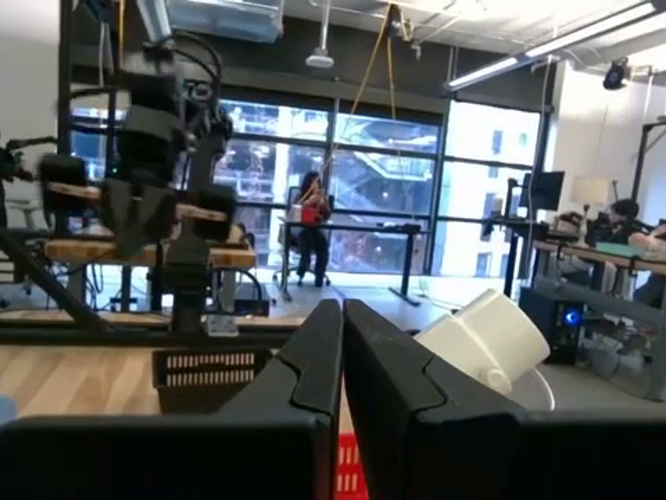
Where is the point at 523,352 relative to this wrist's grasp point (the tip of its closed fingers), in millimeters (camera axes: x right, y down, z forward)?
(189, 86, 360)

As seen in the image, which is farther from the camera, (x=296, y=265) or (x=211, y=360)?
(x=296, y=265)

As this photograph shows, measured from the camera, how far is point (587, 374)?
10.216ft

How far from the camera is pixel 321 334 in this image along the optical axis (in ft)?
0.278

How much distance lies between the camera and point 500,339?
1.530 feet

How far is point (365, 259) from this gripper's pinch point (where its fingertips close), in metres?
4.341

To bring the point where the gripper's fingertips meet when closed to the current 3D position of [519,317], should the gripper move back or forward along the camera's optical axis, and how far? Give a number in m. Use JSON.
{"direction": "forward", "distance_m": 0.362}

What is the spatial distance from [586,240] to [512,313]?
11.111ft

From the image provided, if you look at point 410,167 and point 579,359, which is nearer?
point 579,359

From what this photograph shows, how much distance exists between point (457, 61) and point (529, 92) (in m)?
0.853

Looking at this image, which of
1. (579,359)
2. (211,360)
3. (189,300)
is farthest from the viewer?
(579,359)

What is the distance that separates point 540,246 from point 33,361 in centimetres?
362.2

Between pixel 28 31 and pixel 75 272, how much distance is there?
246.2 cm

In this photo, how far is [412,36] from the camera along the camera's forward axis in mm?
4330

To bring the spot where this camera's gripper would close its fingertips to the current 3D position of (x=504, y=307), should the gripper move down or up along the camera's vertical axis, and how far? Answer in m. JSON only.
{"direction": "down", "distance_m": 0.042}

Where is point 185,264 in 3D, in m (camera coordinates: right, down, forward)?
(-0.235, 0.023, 0.705)

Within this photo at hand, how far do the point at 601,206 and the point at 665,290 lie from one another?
0.886 meters

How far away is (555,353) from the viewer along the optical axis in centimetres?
320.4

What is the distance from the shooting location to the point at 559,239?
3.562m

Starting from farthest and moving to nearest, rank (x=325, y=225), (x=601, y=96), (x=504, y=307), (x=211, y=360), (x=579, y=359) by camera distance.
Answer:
(x=601, y=96), (x=325, y=225), (x=579, y=359), (x=211, y=360), (x=504, y=307)

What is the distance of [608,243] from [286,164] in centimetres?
269.3

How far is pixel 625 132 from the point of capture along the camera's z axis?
430.3 cm

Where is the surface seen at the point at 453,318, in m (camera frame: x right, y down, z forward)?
(0.128, 0.073, 0.492)

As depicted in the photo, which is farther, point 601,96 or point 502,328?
point 601,96

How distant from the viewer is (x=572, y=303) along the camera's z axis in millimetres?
3181

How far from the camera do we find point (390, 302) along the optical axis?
3.942 meters

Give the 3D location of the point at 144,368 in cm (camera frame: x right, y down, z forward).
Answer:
(-27.3, 17.2, 63.9)
